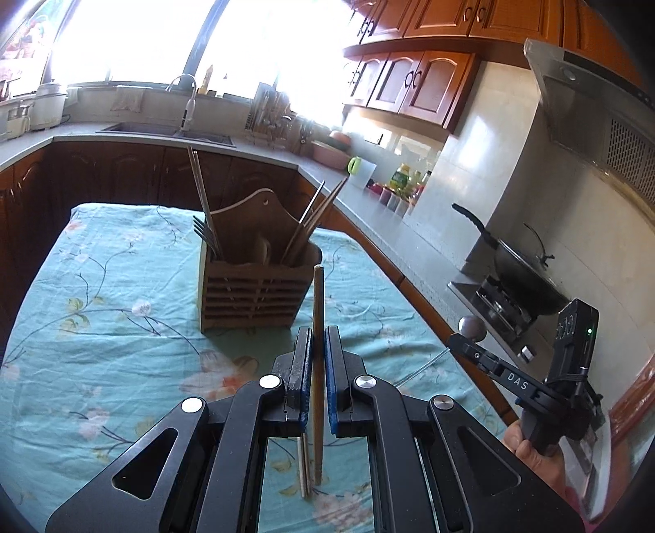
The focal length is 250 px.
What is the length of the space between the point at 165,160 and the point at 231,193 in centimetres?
39.8

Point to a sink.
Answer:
(164,131)

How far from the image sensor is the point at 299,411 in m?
0.068

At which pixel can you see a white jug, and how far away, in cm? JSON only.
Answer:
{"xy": [362, 170], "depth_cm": 130.0}

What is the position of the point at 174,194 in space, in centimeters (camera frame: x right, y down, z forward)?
(-71.5, -37.7, 110.6)

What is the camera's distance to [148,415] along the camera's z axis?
0.186 meters

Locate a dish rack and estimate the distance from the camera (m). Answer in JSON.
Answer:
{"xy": [270, 119], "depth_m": 1.368}

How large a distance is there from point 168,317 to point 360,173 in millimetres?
1250

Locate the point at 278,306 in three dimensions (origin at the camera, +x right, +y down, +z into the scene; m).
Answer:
(-0.049, 0.051, 0.341)

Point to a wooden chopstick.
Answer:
(318, 312)

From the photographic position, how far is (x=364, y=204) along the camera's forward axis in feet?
3.407

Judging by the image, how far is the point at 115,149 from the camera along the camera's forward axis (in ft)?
2.687

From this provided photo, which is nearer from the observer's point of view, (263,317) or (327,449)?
(327,449)

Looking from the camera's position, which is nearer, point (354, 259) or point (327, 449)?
point (327, 449)

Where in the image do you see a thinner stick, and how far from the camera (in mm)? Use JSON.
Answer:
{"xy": [304, 468], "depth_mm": 204}

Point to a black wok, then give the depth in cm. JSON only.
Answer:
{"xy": [528, 271], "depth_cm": 47.0}

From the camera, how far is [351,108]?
5.961 ft

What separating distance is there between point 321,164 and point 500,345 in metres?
1.499

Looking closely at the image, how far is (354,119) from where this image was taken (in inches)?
70.27

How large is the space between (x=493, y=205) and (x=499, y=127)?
31.0 centimetres

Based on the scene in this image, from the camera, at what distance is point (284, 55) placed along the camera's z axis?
1.384 metres

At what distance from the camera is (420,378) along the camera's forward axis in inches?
14.87

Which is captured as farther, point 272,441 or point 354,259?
point 354,259
